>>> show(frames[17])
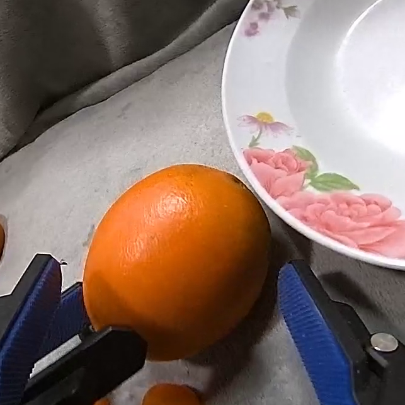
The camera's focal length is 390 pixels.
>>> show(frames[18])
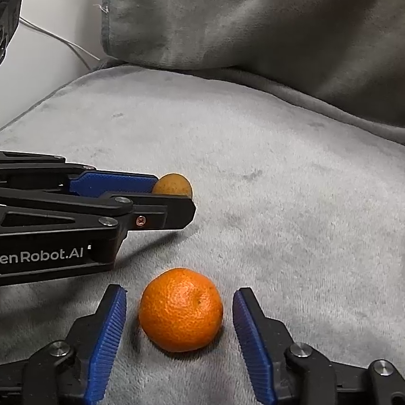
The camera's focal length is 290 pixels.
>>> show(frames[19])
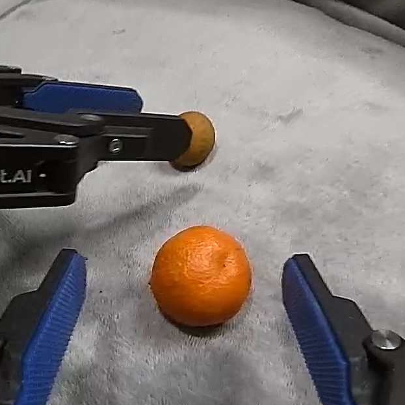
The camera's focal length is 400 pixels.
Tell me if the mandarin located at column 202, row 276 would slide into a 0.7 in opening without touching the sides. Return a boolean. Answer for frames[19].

False

